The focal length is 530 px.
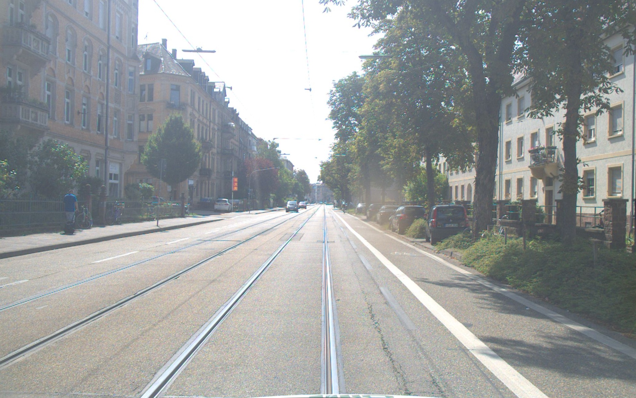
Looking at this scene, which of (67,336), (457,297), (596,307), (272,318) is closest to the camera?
(67,336)

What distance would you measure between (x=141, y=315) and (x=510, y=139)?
40.6 metres

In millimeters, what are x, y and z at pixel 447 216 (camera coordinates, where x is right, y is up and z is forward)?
(4911, -765, 21183)

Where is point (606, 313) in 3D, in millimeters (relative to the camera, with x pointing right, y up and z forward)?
(3909, -1546, 7379)

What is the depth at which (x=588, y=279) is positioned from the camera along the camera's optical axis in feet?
28.9

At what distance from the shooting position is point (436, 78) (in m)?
25.1

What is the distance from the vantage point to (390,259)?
14.9 m

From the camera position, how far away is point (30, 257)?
571 inches

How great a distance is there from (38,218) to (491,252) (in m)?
17.2

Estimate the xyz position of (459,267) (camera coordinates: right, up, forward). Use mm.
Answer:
(3522, -1762, 13829)

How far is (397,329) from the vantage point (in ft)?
21.8

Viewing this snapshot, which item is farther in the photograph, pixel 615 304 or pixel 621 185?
pixel 621 185

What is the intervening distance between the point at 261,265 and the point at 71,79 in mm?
28891

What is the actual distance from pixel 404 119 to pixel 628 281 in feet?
59.1

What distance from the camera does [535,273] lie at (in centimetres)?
1036

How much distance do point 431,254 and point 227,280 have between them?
27.7 ft

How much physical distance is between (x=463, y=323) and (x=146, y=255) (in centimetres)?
1011

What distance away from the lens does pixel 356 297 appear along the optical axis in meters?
8.91

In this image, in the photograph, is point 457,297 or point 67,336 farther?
point 457,297

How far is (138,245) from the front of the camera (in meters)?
18.1

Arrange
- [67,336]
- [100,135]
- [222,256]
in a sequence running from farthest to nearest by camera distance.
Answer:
[100,135]
[222,256]
[67,336]

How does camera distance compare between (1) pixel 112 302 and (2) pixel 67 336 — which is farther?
(1) pixel 112 302

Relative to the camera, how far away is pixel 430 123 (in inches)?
942
